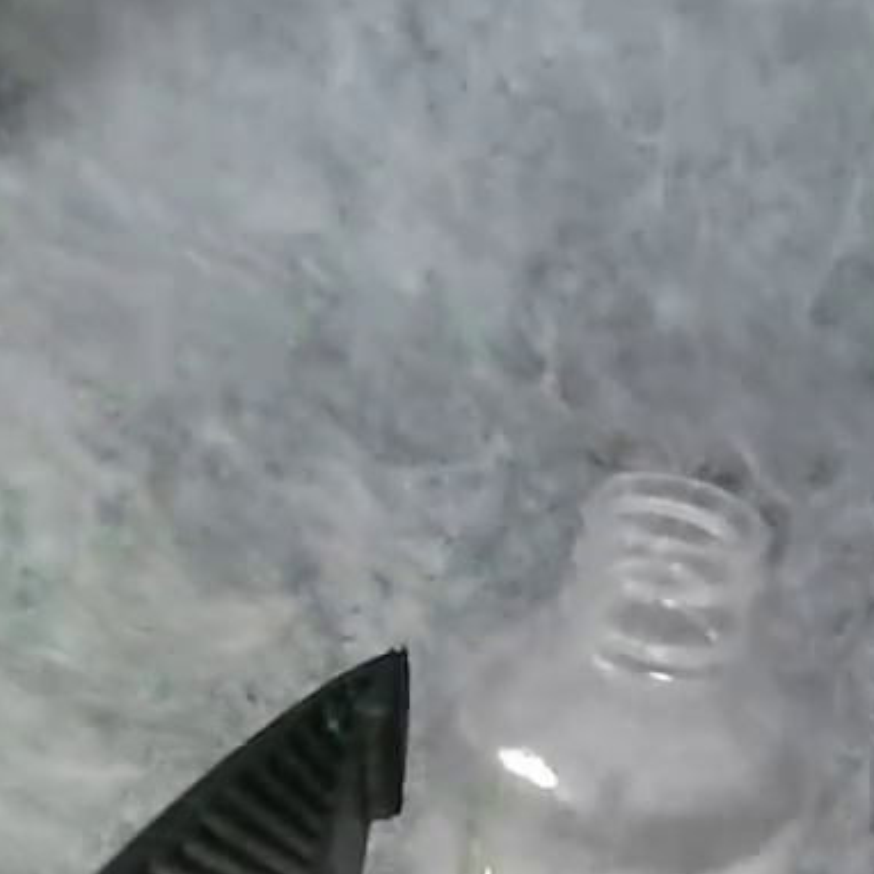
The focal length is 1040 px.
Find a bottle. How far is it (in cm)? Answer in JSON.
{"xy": [612, 813], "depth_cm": 14.2}
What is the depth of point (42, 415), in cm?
12.9
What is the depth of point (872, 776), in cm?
14.7
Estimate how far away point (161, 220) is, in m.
0.118
